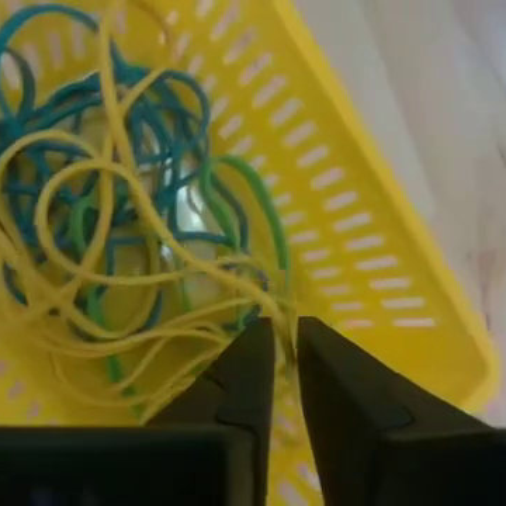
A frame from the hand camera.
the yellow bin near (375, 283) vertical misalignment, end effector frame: 0.1 cm up
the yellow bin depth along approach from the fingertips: 2.8 cm
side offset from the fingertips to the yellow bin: 2.9 cm right
